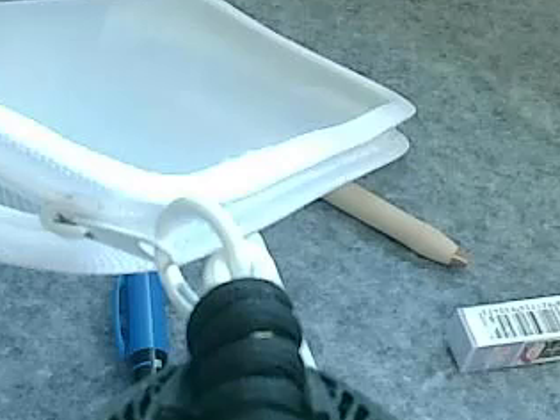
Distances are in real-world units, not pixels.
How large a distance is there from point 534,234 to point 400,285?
6.3 cm

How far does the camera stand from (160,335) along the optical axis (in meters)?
0.24

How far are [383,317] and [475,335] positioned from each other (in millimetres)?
33

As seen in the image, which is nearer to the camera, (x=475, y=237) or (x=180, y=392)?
(x=180, y=392)

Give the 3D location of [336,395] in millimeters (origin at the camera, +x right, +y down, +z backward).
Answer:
(8, 27, -115)

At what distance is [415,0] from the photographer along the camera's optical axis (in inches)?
16.31

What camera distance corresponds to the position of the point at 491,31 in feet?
1.32

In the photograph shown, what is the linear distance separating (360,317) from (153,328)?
0.07 metres

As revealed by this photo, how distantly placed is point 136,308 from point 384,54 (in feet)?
0.63

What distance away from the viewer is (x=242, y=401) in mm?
110

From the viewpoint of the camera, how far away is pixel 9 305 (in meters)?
0.25

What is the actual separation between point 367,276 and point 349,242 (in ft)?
0.05

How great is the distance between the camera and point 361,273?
279mm

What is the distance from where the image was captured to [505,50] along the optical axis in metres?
0.39

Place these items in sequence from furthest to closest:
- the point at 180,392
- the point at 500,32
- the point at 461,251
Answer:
1. the point at 500,32
2. the point at 461,251
3. the point at 180,392

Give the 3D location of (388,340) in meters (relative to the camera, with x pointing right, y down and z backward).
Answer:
(0.035, 0.043, -0.259)

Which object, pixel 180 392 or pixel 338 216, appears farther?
pixel 338 216

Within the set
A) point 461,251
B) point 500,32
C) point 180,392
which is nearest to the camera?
point 180,392

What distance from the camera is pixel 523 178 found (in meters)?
0.33

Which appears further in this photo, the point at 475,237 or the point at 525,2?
the point at 525,2

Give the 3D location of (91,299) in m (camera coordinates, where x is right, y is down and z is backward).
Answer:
(-0.060, 0.029, -0.257)

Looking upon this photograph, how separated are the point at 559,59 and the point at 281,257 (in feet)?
0.64

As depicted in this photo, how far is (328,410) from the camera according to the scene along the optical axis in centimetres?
11.0
